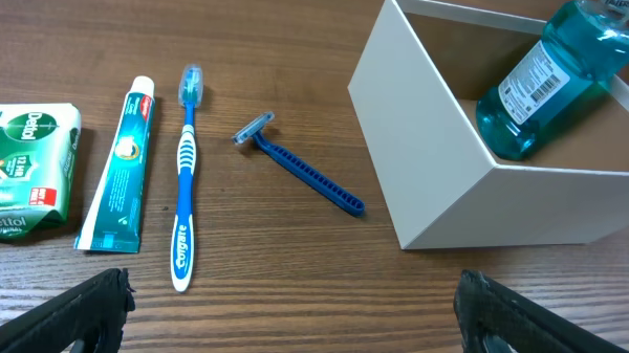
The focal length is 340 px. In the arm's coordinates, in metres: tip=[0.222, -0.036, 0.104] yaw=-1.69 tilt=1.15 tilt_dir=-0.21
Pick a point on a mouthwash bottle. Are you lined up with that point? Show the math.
Mouthwash bottle: at (577, 58)
Going straight down, the gripper lands: below the image
Offset right in the image ≈ 0.230 m
Offset up in the image ≈ 0.202 m
Image right, in the arm's axes = (cos(yaw), sin(yaw)) = (cos(-1.69), sin(-1.69)) = (-0.119, -0.993)
Image up, in the arm's axes = (-sin(yaw), cos(yaw)) = (0.993, -0.119)
Move = offset right · image right + offset up · image up = 0.230 · (-0.119, -0.993) + 0.202 · (0.993, -0.119) = (0.173, -0.252) m
Target = tip + move = (0.222, -0.036) + (0.173, -0.252) = (0.395, -0.288) m
Length of the move = √(0.173² + (-0.252)²) = 0.306 m
Lined up (within 0.02 m)? 0.306 ≥ 0.02, so no
